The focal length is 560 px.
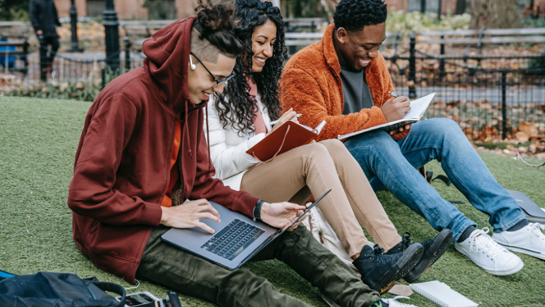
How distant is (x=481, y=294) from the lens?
10.2 ft

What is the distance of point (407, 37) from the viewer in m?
14.9

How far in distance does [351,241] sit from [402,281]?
572mm

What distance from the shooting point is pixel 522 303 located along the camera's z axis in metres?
3.04

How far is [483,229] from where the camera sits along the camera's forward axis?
138 inches

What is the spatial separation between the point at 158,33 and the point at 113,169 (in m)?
0.66

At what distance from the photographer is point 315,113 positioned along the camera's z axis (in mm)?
3557

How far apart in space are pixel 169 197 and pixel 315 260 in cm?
76

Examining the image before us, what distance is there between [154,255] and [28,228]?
39.5 inches

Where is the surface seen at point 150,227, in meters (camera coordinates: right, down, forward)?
(-0.54, 0.33, 2.46)

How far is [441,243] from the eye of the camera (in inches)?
111

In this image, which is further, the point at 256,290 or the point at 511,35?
the point at 511,35

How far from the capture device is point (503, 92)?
7582 mm

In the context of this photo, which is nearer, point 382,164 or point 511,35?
point 382,164

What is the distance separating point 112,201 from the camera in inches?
89.8

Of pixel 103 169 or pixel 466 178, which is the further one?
pixel 466 178

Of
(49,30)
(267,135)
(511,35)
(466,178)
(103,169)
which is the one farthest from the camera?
(511,35)

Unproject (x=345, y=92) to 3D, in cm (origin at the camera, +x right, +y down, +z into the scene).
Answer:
(51, -42, 387)

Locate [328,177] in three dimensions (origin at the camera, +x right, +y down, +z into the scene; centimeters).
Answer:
(29, 12, 290)

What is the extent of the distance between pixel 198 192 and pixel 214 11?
916 mm

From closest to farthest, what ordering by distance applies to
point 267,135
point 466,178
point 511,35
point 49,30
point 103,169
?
point 103,169, point 267,135, point 466,178, point 49,30, point 511,35

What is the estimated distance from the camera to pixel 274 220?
2729 millimetres

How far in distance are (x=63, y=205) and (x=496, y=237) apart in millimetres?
2723
